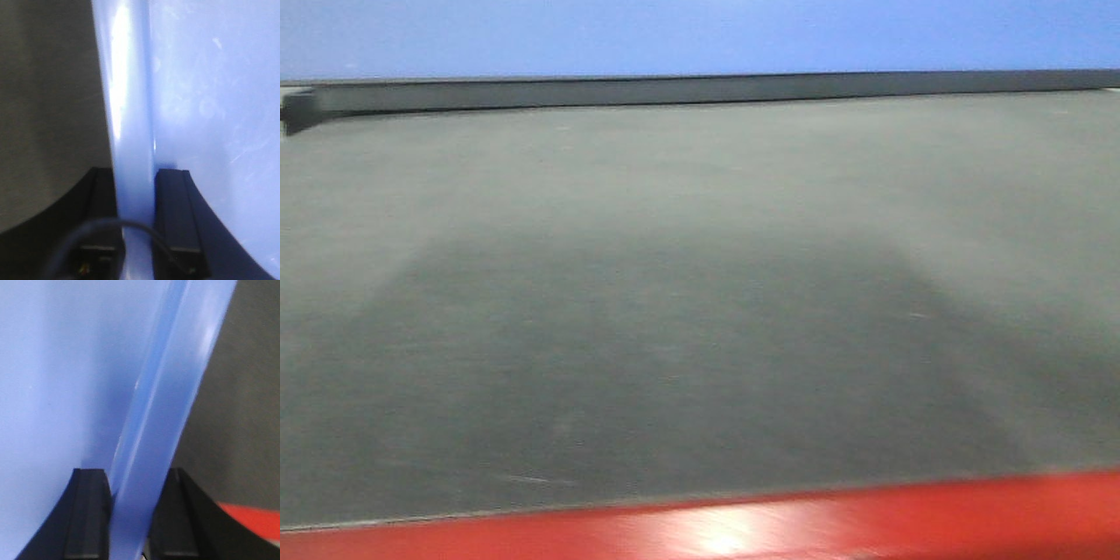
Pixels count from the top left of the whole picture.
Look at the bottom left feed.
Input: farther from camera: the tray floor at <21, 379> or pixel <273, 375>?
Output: It's pixel <273, 375>.
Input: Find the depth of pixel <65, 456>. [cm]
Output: It's roughly 14.5 centimetres from the lens.
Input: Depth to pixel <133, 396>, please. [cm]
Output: I'd estimate 13.9 centimetres.
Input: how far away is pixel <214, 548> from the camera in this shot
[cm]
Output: It's roughly 6.6 centimetres from the lens.
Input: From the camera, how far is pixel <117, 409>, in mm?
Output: It's 140 millimetres away.
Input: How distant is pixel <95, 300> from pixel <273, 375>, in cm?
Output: Roughly 25.1 centimetres in a straight line.
